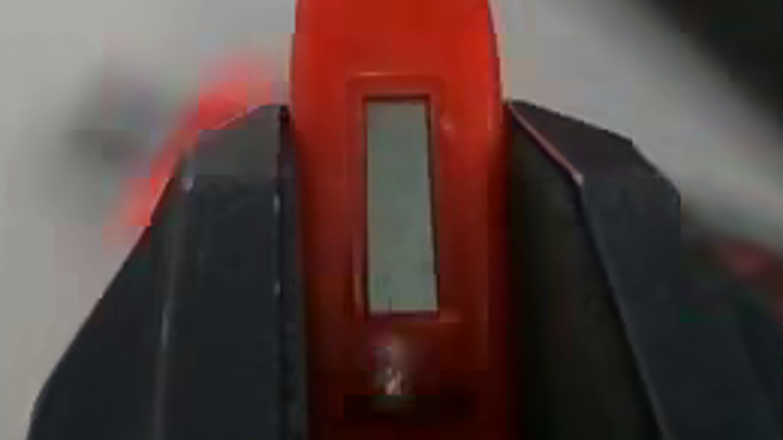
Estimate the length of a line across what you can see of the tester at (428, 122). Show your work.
Physical span ≈ 1.6 cm
Endpoints: (290, 126), (504, 121)
Span in pixels = √((504 − 290)² + (126 − 121)²) = 214 px
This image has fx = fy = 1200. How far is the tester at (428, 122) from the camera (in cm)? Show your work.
Depth = focal length × physical span / span in pixels = 1200 × 1.6 / 214 = 9.0 cm
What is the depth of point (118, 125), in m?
0.175
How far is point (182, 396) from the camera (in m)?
0.063
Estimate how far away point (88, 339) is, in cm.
7.1
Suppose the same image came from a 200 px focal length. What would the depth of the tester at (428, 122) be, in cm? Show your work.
Depth = focal length × physical span / span in pixels = 200 × 1.6 / 214 = 1.5 cm
